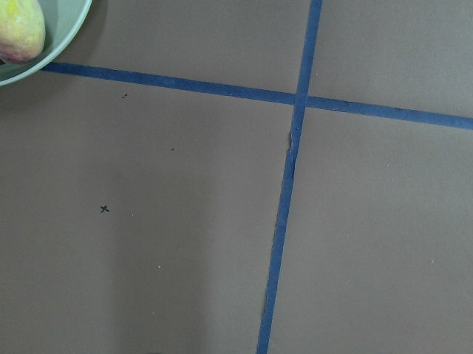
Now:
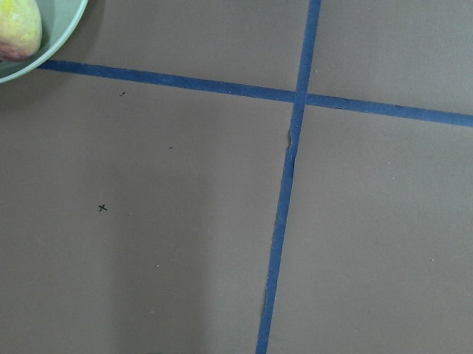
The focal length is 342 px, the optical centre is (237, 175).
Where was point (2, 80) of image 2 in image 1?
[6, 81]
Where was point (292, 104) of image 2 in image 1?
[292, 106]
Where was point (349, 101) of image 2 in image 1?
[350, 103]
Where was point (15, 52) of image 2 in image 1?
[19, 54]
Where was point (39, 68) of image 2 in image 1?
[43, 69]
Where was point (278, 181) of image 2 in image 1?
[279, 182]
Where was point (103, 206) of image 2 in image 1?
[105, 207]
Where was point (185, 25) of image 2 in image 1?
[187, 28]
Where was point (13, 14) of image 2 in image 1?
[17, 17]
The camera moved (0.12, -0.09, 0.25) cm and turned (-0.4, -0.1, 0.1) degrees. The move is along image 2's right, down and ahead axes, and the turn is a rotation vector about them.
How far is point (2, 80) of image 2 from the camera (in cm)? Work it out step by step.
Match in image 1: (6, 81)
Lens distortion: small
Corrected for the turn = (6, 81) rotated by (0.4, 0.1, -0.1) degrees = (6, 79)
Disparity in x = 6 − 2 = 4 px, too small to triangulate
Depth ≈ 27.9 cm
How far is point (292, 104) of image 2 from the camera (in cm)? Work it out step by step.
Match in image 1: (292, 106)
Lens distortion: small
Corrected for the turn = (292, 106) rotated by (0.4, 0.1, -0.1) degrees = (293, 103)
Disparity in x = 293 − 292 = 1 px, too small to triangulate
Depth ≈ 30.9 cm
